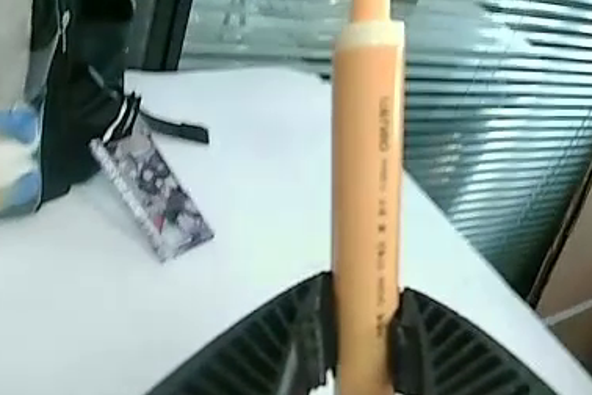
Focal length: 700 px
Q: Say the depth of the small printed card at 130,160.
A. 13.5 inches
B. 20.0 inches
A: B
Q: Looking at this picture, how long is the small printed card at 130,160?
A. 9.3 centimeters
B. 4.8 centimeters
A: A
